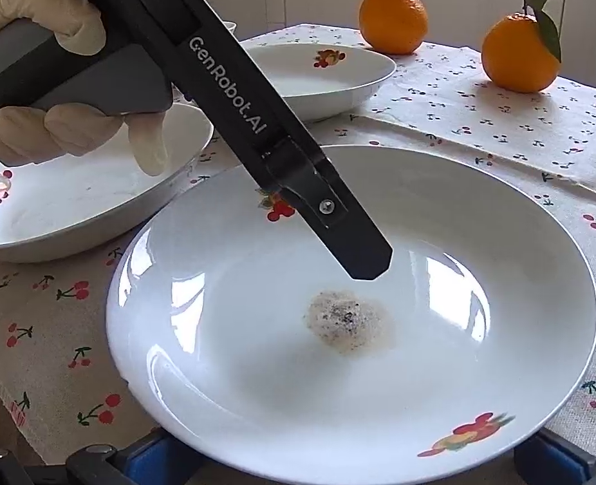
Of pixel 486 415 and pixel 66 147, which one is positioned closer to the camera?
pixel 486 415

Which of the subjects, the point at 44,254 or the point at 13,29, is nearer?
the point at 13,29

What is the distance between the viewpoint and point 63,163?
0.329 meters

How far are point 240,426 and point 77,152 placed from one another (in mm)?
132

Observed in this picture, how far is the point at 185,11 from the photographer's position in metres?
0.121

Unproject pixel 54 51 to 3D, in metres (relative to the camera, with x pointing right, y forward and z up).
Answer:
(-0.094, 0.156, 0.075)

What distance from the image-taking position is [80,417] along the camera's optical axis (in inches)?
6.33

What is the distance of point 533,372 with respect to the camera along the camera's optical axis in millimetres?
127

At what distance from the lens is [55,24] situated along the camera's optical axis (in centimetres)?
14.0

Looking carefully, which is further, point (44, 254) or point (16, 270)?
point (16, 270)

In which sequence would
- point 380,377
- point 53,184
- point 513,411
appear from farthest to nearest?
point 53,184 → point 380,377 → point 513,411

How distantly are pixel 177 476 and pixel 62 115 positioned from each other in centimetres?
14.1

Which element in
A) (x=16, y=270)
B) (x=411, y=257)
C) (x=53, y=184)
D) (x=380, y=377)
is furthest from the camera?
(x=53, y=184)

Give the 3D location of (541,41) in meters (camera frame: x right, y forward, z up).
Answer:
(0.219, 0.383, 0.198)

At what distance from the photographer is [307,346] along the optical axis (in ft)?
0.562

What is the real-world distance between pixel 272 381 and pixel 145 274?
6.0 cm

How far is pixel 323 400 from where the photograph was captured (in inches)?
5.63

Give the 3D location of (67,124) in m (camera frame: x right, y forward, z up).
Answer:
(-0.093, 0.173, 0.049)

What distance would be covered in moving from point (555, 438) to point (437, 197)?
0.473 ft

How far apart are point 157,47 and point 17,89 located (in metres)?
0.082

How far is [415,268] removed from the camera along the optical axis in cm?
20.5

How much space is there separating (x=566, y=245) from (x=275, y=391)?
12.6 cm

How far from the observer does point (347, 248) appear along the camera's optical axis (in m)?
0.159
